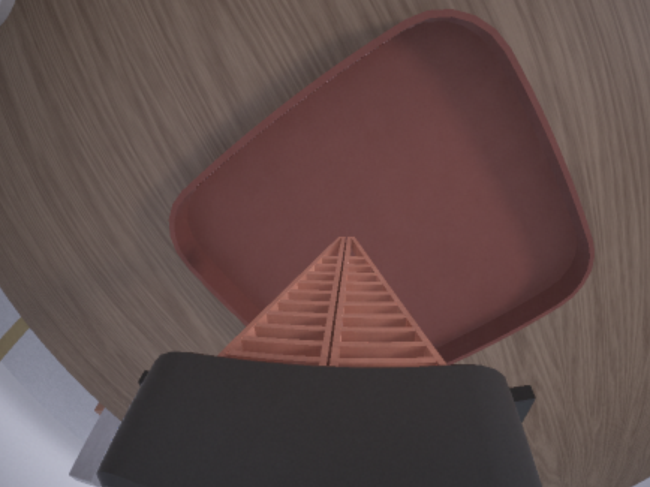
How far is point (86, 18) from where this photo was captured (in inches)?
7.11

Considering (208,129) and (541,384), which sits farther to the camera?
(541,384)

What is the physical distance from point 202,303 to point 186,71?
18.6 centimetres

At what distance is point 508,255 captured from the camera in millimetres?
229

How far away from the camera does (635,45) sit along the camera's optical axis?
0.14m

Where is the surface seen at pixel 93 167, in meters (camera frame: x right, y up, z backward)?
(-0.190, 0.055, -0.240)

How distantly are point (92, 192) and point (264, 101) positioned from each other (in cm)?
17.5

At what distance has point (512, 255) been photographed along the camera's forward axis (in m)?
0.23

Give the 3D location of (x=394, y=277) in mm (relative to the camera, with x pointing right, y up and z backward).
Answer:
(50, -25, -248)

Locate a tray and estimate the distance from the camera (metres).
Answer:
[405, 185], 0.213 metres

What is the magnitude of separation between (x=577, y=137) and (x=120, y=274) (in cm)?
38.6

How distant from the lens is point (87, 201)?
0.843 ft

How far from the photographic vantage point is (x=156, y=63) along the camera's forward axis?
0.20 metres

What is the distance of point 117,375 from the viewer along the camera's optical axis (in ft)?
1.26

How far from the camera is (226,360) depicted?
73 millimetres

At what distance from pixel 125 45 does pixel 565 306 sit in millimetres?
401

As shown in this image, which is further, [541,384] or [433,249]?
[541,384]
